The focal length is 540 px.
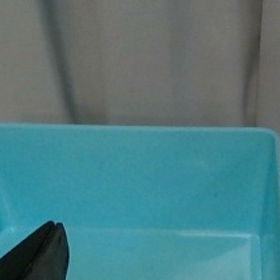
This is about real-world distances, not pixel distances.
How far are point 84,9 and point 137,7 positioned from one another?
5.0cm

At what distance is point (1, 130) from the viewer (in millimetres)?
437

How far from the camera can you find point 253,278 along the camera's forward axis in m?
0.416

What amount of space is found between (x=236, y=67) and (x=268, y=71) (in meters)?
0.028

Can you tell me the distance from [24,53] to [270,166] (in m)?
0.223

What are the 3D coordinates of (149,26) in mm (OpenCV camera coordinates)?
(8, -91, 429)

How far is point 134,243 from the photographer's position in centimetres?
46.2

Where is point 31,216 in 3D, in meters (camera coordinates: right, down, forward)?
(-0.091, 0.065, 0.483)

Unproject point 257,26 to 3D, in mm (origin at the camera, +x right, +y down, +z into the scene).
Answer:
(96, -93, 426)

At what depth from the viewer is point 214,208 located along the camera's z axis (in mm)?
447

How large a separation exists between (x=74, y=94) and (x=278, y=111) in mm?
184

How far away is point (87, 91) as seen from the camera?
19.57 inches

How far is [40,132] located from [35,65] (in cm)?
6.7

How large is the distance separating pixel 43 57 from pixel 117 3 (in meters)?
0.082

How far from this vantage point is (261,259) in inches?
16.77

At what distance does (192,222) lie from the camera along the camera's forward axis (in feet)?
1.507

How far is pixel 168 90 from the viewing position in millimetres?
466

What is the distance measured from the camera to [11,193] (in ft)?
1.548
